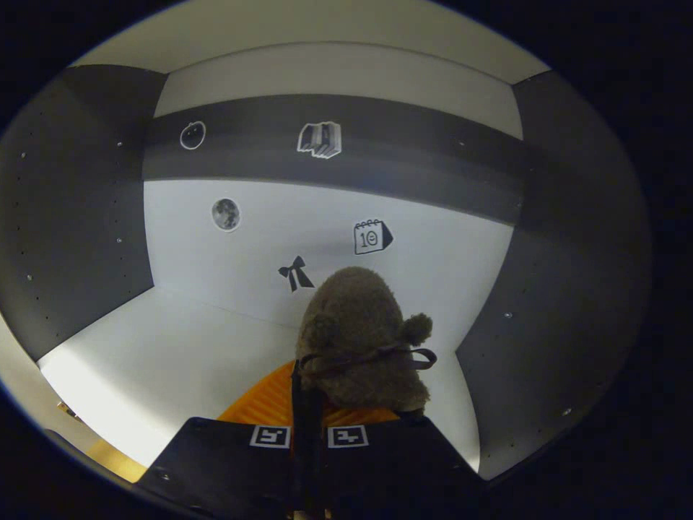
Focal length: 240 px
Any idea how far the point at <287, 253> is from the point at <227, 281>?
1) 0.064 m
2) 0.099 m
3) 0.154 m

2) 0.099 m

How far is the point at <287, 253> from where the picture was taken?
1) 0.355 m
2) 0.174 m
3) 0.122 m
4) 0.249 m

4) 0.249 m

Where along the depth axis is the point at <327, 252>, counting from the camera?
1) 0.246 m
2) 0.469 m

1) 0.246 m

